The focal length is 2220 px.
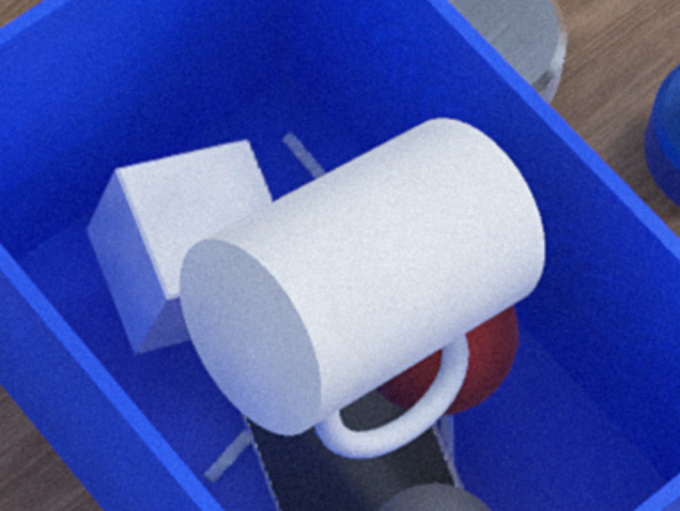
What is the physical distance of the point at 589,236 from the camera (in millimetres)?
861

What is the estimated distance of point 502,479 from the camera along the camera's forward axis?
3.104ft

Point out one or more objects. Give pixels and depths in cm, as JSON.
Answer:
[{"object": "cube", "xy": [163, 229], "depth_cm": 88.2}]

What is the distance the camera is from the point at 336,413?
80.9 cm

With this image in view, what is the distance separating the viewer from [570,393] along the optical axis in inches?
37.96

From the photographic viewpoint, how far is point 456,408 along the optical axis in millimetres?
879

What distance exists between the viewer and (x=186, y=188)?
0.893 metres

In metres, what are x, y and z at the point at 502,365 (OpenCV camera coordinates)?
(0.064, 0.043, 0.875)

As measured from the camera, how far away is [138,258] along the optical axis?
889 mm

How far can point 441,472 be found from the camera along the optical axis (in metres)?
0.905

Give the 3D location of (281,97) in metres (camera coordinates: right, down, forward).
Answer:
(-0.027, -0.073, 1.027)
